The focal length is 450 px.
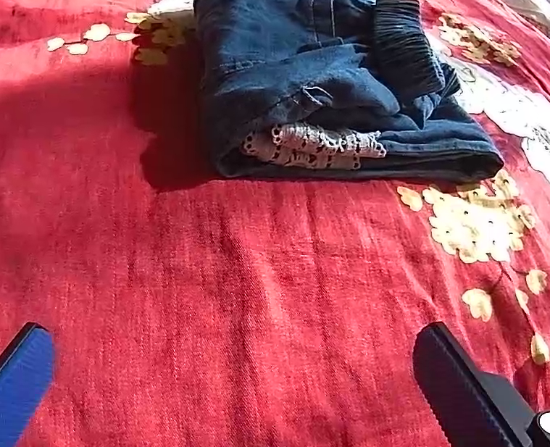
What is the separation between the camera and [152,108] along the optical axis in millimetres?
248

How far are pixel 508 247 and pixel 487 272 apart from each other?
3.1 cm

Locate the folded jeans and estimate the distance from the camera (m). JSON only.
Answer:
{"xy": [327, 79], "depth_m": 0.201}

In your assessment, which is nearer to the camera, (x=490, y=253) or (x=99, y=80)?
(x=490, y=253)

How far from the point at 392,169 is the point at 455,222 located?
0.047 metres

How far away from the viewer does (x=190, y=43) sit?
0.302 metres

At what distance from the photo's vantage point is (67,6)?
1.005 feet

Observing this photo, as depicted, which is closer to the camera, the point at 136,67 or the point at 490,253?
the point at 490,253

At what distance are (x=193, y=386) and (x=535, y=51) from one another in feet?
1.755

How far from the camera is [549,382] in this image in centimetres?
19.1

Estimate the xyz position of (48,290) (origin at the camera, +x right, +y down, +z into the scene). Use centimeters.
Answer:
(-9.3, 2.9, 16.6)

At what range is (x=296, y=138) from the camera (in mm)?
213

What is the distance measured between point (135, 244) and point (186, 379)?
0.210 ft

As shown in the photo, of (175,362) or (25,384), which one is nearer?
(25,384)

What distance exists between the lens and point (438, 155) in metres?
0.250

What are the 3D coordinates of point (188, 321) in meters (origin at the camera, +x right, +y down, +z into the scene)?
(-0.034, 0.039, 0.174)

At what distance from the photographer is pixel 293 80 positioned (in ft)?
0.658

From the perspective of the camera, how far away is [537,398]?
18.5cm
